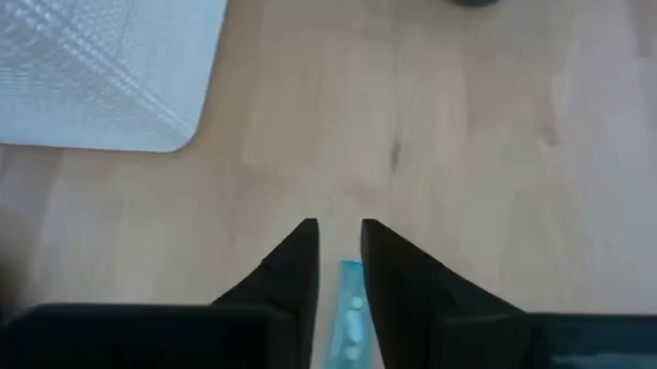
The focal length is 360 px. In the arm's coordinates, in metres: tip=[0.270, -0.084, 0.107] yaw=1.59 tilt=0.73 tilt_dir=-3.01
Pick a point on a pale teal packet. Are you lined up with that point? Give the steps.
Pale teal packet: pixel (349, 309)
Where the gripper would land if it went straight down: (339, 271)
Offset right in the image ≈ 0.006 m
Offset up in the image ≈ -0.020 m
Image right, in the arm's axes = (cos(yaw), sin(yaw)) = (cos(1.59), sin(1.59)) = (-0.019, 1.000)
Image up, in the arm's axes = (-sin(yaw), cos(yaw)) = (-1.000, -0.019)
Move = offset right × image right + offset up × image up = 0.006 × (-0.019, 1.000) + (-0.020) × (-1.000, -0.019) = (0.020, 0.006) m
Goal = tip + move = (0.270, -0.084) + (0.020, 0.006) = (0.290, -0.078) m
Distance to move = √(0.020² + 0.006²) = 0.021 m
Lined up (within 0.02 m)? 0.021 ≥ 0.02, so no
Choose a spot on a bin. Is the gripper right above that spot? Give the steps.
Bin: pixel (66, 68)
Where the gripper would land if it went straight down: (339, 271)
Offset right in the image ≈ -0.108 m
Offset up in the image ≈ 0.071 m
Image right, in the arm's axes = (cos(yaw), sin(yaw)) = (cos(1.59), sin(1.59)) = (-0.019, 1.000)
Image up, in the arm's axes = (-sin(yaw), cos(yaw)) = (-1.000, -0.019)
Move = offset right × image right + offset up × image up = -0.108 × (-0.019, 1.000) + 0.071 × (-1.000, -0.019) = (-0.069, -0.109) m
Goal = tip + move = (0.270, -0.084) + (-0.069, -0.109) = (0.201, -0.193) m
Distance to move = √((-0.069)² + (-0.109)²) = 0.129 m
Lined up (within 0.02 m)? 0.129 ≥ 0.02, so no
